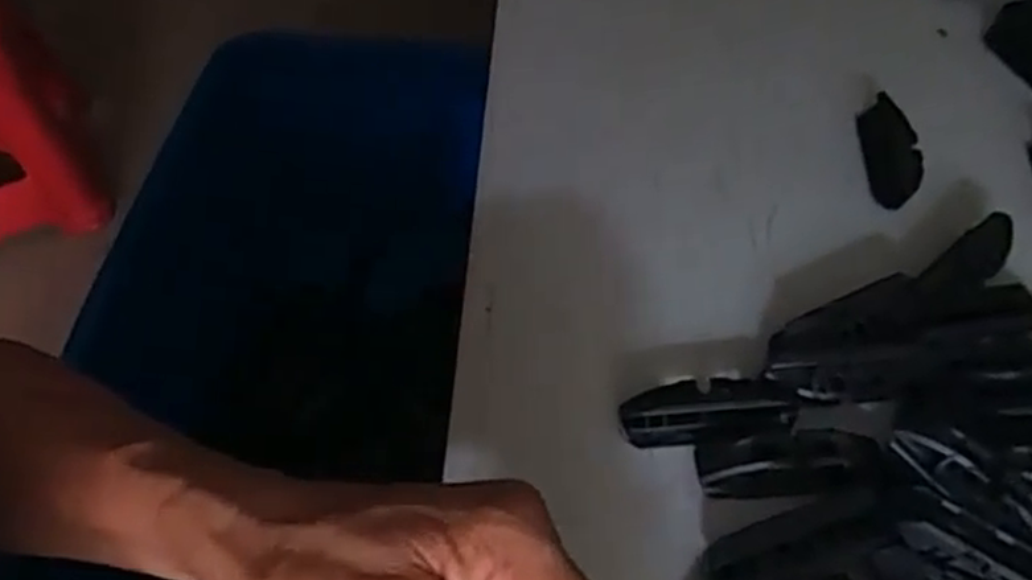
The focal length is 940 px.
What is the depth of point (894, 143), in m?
0.46
